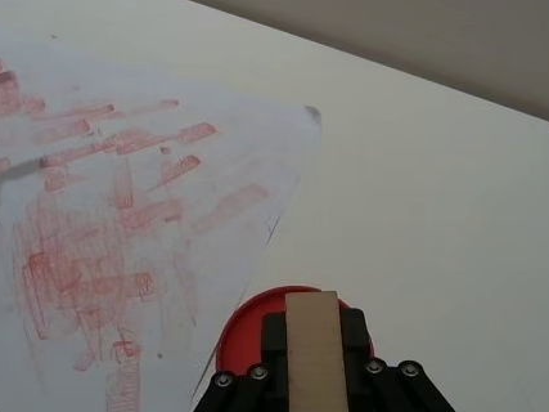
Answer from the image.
how far is it the spot at (476,343) to the spot at (54,36)
Measure in meters. 0.33 m
From where the camera sits, does the spot at (361,104) lie nearer than the spot at (476,343)? no
Checking: how far is the spot at (169,140) from the spot at (41,262) (meters)? 0.10 m
How far is the spot at (41,262) from me, looking through this camera (meters)? 0.24 m
which of the spot at (184,345) and the spot at (169,140) does the camera see from farther away the spot at (169,140)
Tell me how far into the scene the spot at (423,229) sits, measured from the camera. Measure in meters. 0.26 m
What's the as-the-crow-flies distance from the spot at (423,229) to the spot at (361,104) (meters)? 0.09 m
Depth reading at the spot at (54,36) (meters)? 0.35 m
